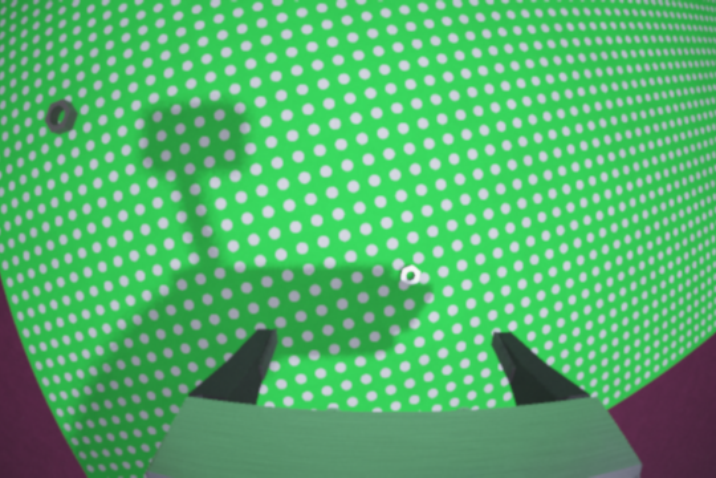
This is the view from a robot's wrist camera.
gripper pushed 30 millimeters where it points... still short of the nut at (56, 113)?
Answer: Yep
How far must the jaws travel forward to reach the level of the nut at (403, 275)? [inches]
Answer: About 2.4 inches
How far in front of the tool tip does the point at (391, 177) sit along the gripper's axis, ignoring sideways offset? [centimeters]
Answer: About 8.0 centimeters
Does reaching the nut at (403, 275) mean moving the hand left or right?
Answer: Right
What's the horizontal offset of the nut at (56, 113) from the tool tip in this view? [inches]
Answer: 8.1 inches left
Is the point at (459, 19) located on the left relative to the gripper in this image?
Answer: Nope
